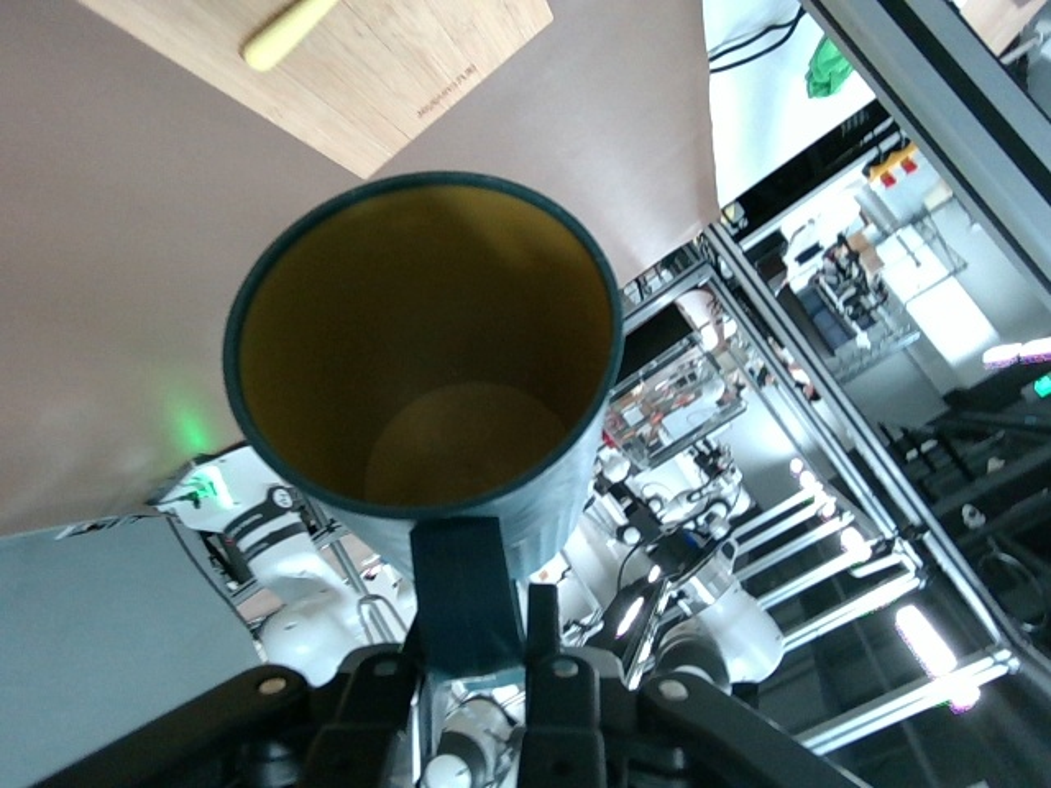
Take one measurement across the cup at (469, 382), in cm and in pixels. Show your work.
Real size ≈ 8.0 cm
Edge pixels: (227, 322), (603, 416)
Size in pixels = sqrt((603 - 227)^2 + (416 - 322)^2) = 388 px
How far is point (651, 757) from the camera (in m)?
0.107
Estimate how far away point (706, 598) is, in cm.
93.6
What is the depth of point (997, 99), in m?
0.333
